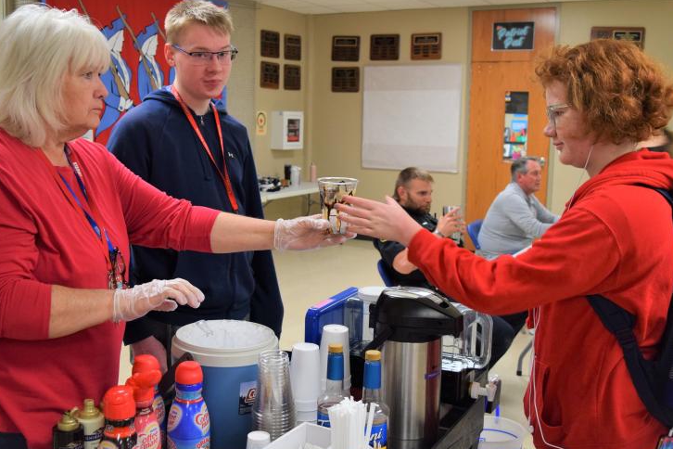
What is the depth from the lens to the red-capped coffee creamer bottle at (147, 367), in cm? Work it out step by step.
Edge pixels: (144, 354), (161, 427)
True span parallel to the image plane ≈ 14.8 cm
Span in pixels = √((161 - 144)² + (427 - 354)²) = 75 px
Focal length ≈ 700 px
Depth = focal length × true span / span in pixels = 700 × 14.8 / 75 = 138.1 cm
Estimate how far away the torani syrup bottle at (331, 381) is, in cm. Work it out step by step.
Edge pixels: (341, 345), (325, 427)
True span parallel to the image plane ≈ 18.6 cm
Span in pixels = √((341 - 325)² + (427 - 345)²) = 84 px
Depth = focal length × true span / span in pixels = 700 × 18.6 / 84 = 155.0 cm
